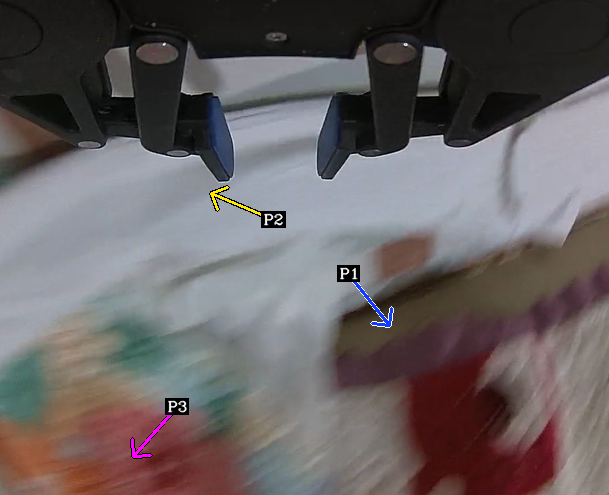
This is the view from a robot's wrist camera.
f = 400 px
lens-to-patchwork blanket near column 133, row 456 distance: 11.9 inches
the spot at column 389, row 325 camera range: 18.6 inches
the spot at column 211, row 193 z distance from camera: 10.9 inches
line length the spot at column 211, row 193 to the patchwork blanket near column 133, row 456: 9.6 inches
